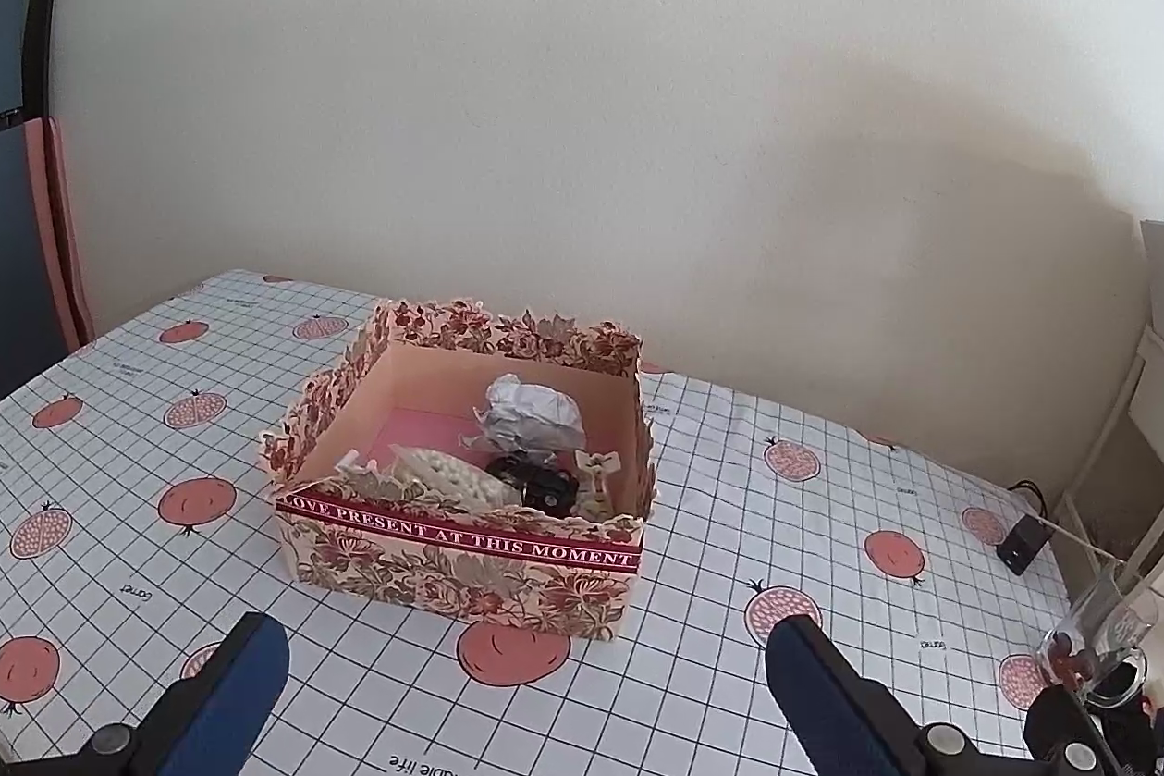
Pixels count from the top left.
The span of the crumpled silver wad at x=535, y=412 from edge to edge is 5.7 centimetres.
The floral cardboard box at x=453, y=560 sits 33.3 centimetres from the camera.
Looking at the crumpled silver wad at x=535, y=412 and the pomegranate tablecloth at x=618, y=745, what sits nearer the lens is the pomegranate tablecloth.
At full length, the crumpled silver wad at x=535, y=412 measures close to 8.5 centimetres.
